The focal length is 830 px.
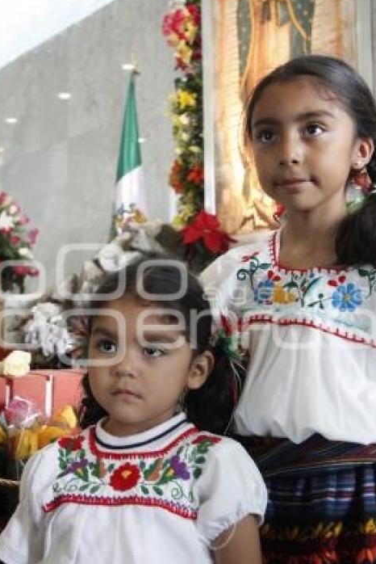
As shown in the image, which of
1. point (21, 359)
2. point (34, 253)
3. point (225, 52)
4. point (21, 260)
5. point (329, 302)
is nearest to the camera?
point (329, 302)

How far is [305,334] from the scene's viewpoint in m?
1.33

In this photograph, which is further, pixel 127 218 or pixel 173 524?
pixel 127 218

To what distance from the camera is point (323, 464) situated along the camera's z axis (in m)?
1.30

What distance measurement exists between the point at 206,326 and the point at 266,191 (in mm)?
258

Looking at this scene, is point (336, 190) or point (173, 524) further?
point (336, 190)

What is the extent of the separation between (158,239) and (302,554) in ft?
8.49

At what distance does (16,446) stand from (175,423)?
73 centimetres

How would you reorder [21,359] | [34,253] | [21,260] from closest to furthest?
[21,359] < [21,260] < [34,253]

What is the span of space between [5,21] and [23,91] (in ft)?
2.72

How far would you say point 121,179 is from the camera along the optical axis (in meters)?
6.11

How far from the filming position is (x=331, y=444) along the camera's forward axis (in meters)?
1.29

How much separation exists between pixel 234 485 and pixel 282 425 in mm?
166

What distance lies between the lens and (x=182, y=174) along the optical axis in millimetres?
5095

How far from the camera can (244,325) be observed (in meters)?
1.41

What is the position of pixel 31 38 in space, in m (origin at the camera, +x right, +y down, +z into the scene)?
(-1.43, -2.21, 7.67)

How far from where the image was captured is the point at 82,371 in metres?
2.54

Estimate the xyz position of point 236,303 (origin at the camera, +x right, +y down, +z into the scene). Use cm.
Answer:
(8, 4, 145)

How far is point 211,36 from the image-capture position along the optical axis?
15.7 feet

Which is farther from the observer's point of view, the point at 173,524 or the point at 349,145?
the point at 349,145

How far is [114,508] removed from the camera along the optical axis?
115 cm

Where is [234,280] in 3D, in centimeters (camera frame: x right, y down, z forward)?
(8, 0, 147)

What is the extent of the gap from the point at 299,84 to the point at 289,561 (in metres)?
0.77
